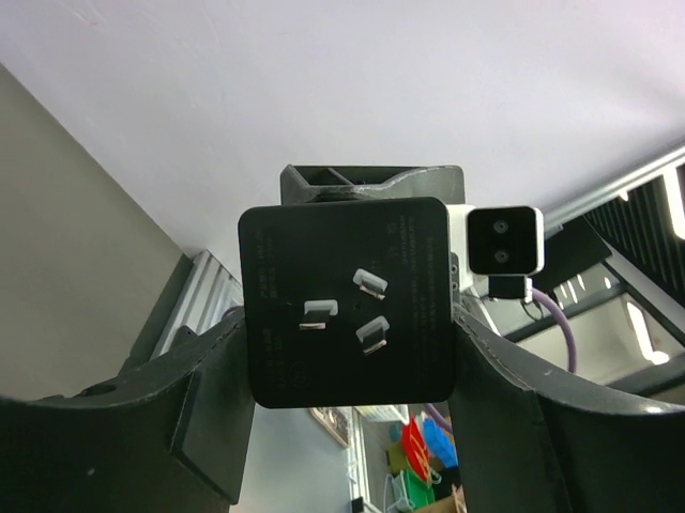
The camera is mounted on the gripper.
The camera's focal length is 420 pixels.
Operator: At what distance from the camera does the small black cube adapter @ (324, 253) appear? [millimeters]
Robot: Approx. 118 mm
